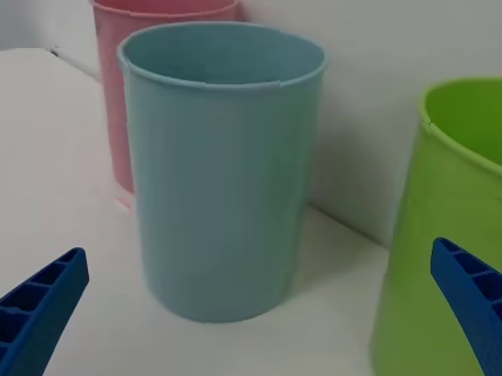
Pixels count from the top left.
Input: What's the biggest dimension of the light blue bin at (221, 142), in mm? Return JSON.
Output: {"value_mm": 267}
Input: which is deeper the pink bin at (115, 14) or the lime green bin at (477, 165)
Return JSON.
Output: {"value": "pink bin"}
Input: What does the light blue bin at (221, 142) measure across, in mm? Return JSON.
Output: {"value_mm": 142}
Input: I'd like the distance from the camera to the light blue bin at (221, 142). Measure in mm. Return JSON.
Output: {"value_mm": 313}
Input: How far is the pink bin at (115, 14) from the light blue bin at (221, 142), in mm? Return JSON.
Output: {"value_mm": 217}
